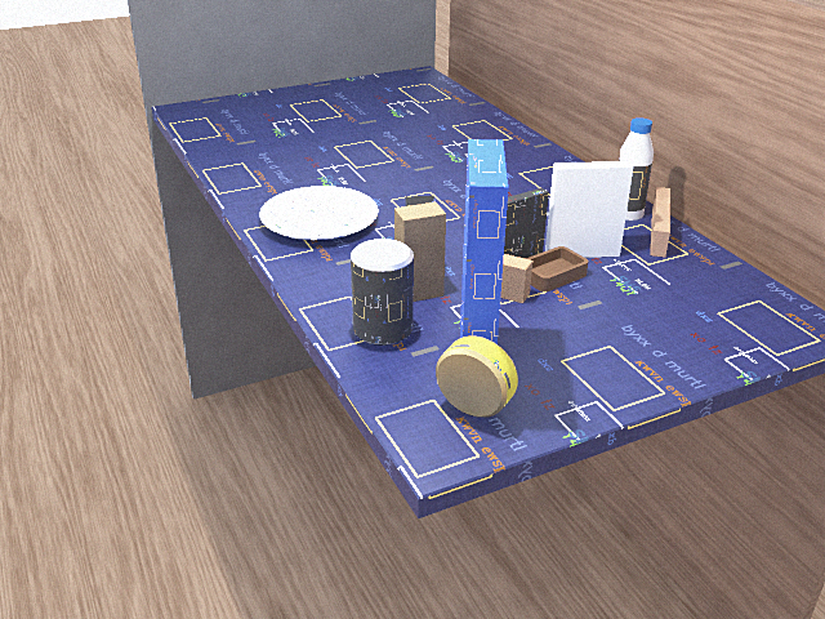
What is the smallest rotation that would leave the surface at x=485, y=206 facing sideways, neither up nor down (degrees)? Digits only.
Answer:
0
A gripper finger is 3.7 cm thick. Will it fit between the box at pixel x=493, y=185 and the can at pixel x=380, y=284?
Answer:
yes
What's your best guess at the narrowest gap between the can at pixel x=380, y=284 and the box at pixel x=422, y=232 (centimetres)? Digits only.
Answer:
2.8
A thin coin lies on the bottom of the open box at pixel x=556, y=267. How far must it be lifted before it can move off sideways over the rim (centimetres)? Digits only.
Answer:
1.6
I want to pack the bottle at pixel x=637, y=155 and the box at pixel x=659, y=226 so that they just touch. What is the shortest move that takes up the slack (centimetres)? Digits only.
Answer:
1.3
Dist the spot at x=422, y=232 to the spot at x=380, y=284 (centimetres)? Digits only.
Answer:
11.6
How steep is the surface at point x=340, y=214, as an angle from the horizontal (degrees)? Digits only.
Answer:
0
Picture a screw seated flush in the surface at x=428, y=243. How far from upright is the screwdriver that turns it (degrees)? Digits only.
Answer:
90
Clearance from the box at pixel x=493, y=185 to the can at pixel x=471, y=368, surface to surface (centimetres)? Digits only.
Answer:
1.0
